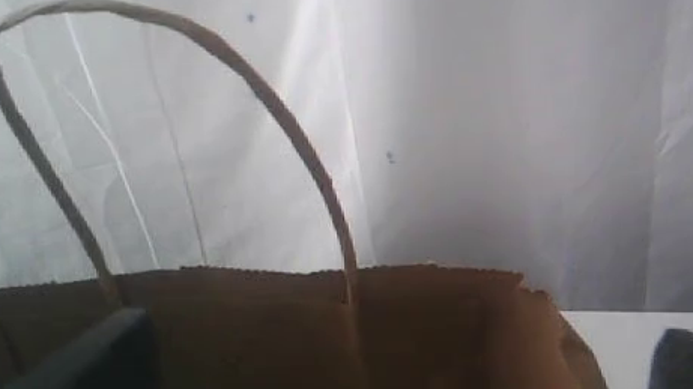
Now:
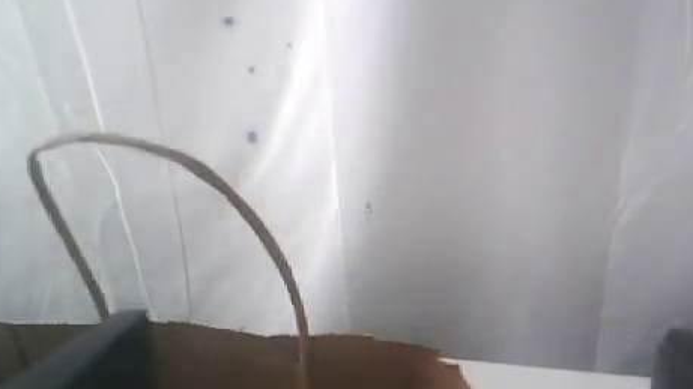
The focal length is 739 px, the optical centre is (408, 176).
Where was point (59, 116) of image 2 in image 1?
[48, 88]
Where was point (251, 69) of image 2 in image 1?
[250, 17]
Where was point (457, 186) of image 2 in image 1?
[484, 127]
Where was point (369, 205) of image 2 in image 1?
[389, 155]
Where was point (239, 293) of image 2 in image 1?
[259, 262]
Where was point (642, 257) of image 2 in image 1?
[689, 188]
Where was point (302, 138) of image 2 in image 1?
[312, 89]
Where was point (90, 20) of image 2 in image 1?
out of view
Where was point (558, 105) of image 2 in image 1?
[590, 27]
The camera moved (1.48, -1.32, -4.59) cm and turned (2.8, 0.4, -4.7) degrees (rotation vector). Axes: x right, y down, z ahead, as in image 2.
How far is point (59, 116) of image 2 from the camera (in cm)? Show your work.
In image 1: (48, 88)
Lens distortion: small
Without the rotation = (48, 88) rotated by (-2.8, -0.4, 4.7) degrees = (51, 95)
Disparity in y = 95 - 116 = -21 px
Pixels from centre = 95 - 176 = -81 px
Depth = (focal length × move down - pixels from centre × move ahead) / disparity = (739 × (-1.32) - (-81) × (-4.59)) / (-21) = (-975.48 - 371.79) / (-21) = -1347.27 / (-21) = 64.2 cm
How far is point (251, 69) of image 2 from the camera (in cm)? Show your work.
In image 1: (250, 17)
Lens distortion: small
Without the rotation = (250, 17) rotated by (-2.8, -0.4, 4.7) degrees = (258, 42)
Disparity in y = 42 - 69 = -27 px
Pixels from centre = 42 - 176 = -134 px
Depth = (focal length × move down - pixels from centre × move ahead) / disparity = (739 × (-1.32) - (-134) × (-4.59)) / (-27) = (-975.48 - 615.06) / (-27) = -1590.54 / (-27) = 58.9 cm
